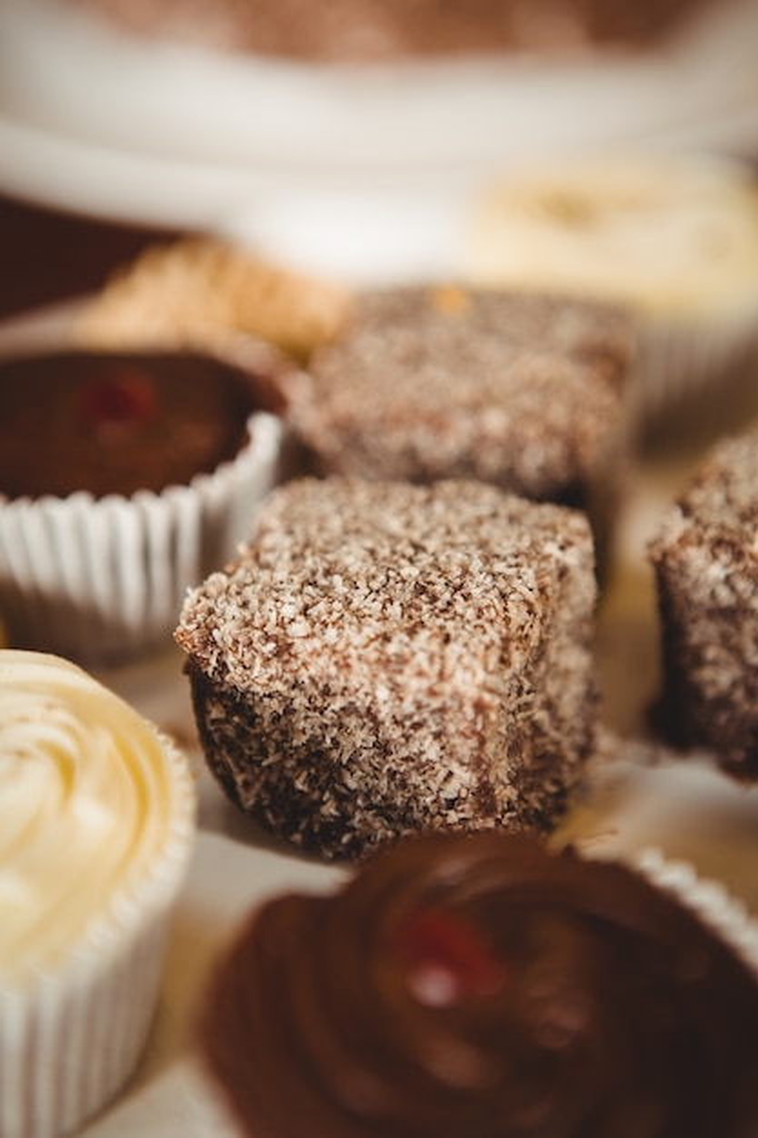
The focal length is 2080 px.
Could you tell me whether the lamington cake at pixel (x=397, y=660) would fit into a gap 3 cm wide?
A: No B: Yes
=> A
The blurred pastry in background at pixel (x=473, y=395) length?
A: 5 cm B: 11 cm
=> A
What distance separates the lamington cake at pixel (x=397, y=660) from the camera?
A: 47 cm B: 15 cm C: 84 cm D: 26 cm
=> D
